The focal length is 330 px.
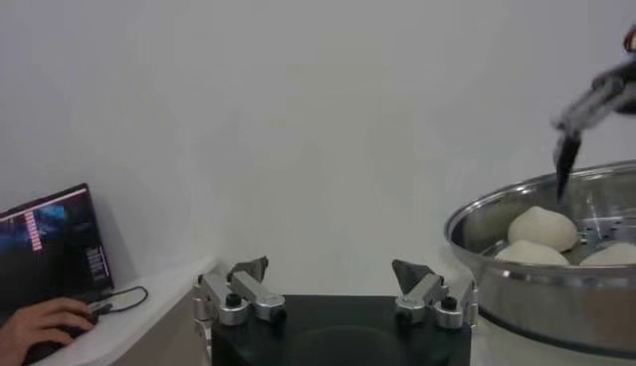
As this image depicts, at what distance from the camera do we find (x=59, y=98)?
0.726m

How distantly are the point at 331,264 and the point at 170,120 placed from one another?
46.6 centimetres

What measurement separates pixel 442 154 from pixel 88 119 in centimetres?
77.0

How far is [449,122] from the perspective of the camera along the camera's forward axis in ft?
2.127

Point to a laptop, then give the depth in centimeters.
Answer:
(54, 249), 73.0 centimeters

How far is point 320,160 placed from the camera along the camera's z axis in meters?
0.685

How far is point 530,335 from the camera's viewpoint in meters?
0.284

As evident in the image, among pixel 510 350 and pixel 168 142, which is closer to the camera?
pixel 510 350

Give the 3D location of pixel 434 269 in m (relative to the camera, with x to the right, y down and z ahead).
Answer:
(0.248, 0.171, 0.694)

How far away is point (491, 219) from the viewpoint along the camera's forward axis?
467 millimetres

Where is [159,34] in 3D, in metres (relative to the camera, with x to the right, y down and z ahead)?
(-0.333, -0.323, 0.683)

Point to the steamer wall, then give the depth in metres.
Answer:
[537, 297], 0.266 metres

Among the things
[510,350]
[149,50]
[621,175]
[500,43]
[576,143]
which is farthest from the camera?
[149,50]

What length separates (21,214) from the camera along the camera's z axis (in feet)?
2.401

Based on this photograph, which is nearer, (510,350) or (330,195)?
(510,350)

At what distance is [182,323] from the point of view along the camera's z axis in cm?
76.8

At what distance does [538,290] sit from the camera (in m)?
0.263

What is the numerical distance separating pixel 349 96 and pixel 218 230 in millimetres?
403

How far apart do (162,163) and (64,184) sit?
0.253 meters
